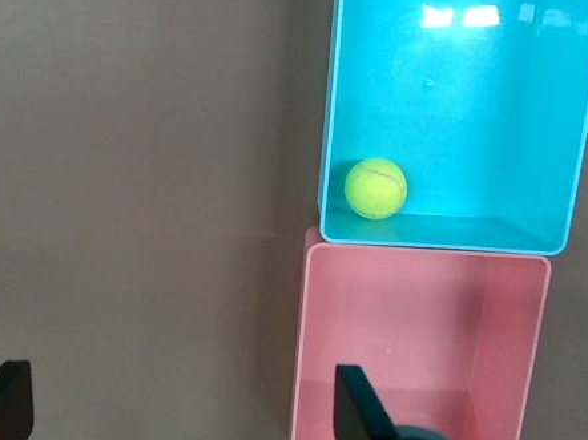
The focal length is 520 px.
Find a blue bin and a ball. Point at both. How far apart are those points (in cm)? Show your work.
Blue bin: pixel (474, 0), depth ≈ 54.6 cm
Ball: pixel (375, 185), depth ≈ 53.9 cm
Difference in the image plane ≈ 22.6 cm
Depth difference = 54.6 - 53.9 = 0.7 cm
Straight-line distance = sqrt(difference in the image plane^2 + depth difference^2) = sqrt(22.6^2 + 0.7^2) = 22.6 cm
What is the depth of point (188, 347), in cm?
64.6
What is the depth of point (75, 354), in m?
0.657
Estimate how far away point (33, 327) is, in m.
0.652
